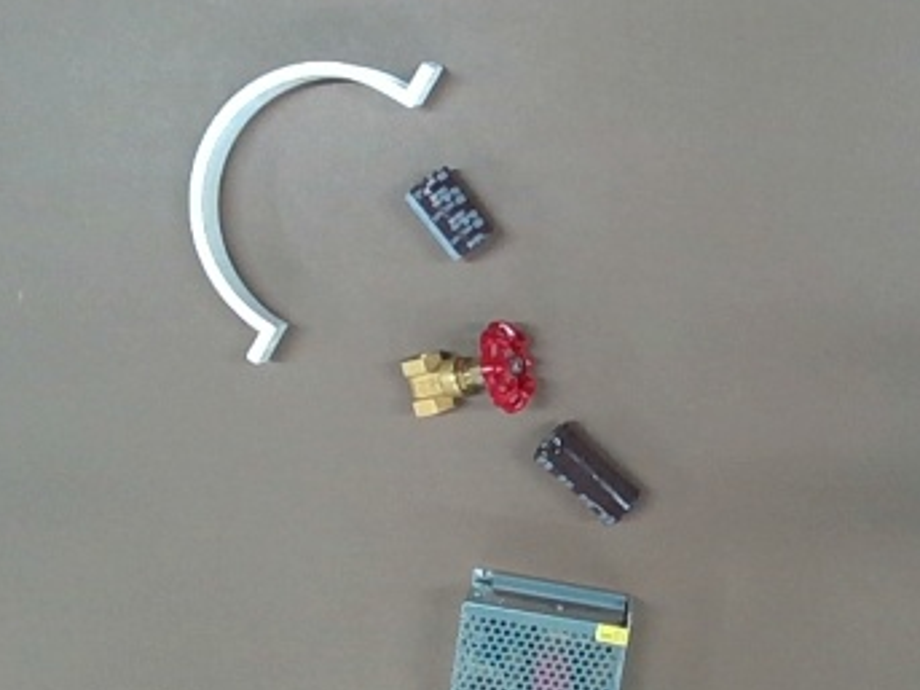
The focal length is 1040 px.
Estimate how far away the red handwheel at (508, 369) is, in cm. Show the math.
Actual size: about 4.9 cm
Endpoints: (508, 323), (508, 412)
Apparent size = 412 - 323 = 89 px
Distance from the camera = focal length * actual size / apparent size = 1040 * 4.9 / 89 = 57.3 cm
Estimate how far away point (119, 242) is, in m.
0.615
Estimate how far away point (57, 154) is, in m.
0.608
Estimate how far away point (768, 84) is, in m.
0.584
